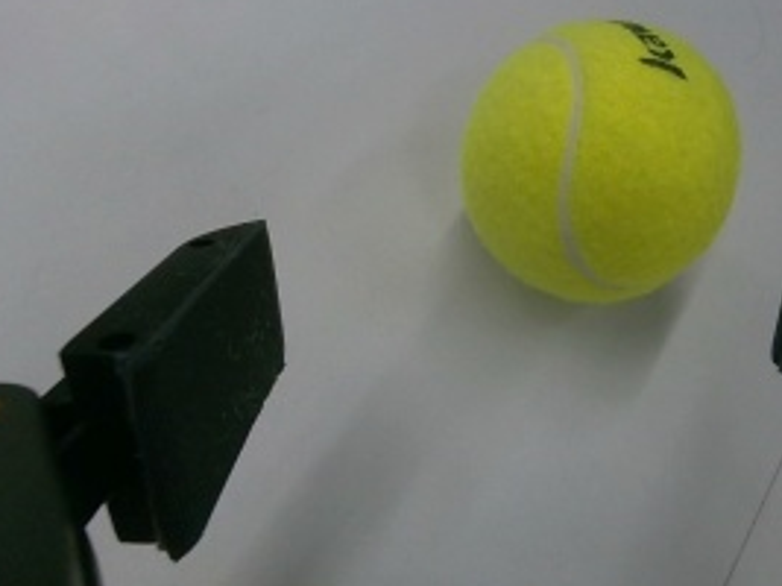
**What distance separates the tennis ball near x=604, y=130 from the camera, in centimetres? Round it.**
It's about 13 centimetres away.

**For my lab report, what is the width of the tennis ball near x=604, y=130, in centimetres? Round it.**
I'd put it at 6 centimetres.

